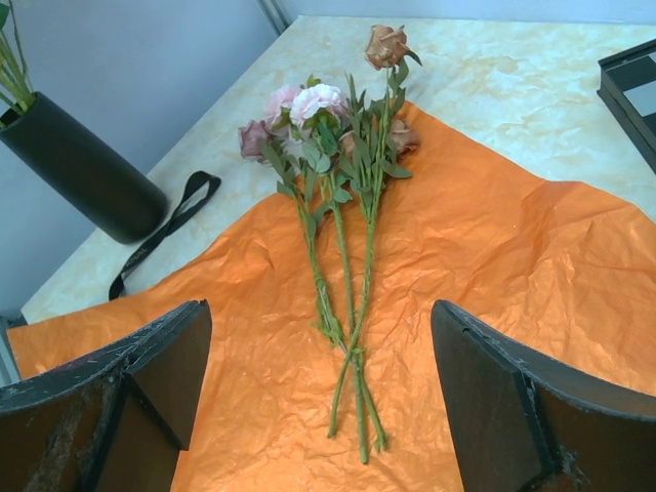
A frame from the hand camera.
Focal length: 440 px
1. Which side of the black vase at [58, 148] would I tap, right or left as seen in the image, to move it closer to the black ribbon at [200, 178]?
Left.
2. Reading this photo right to left, which comes first, the black ribbon at [200, 178] or the black vase at [58, 148]?
The black ribbon.
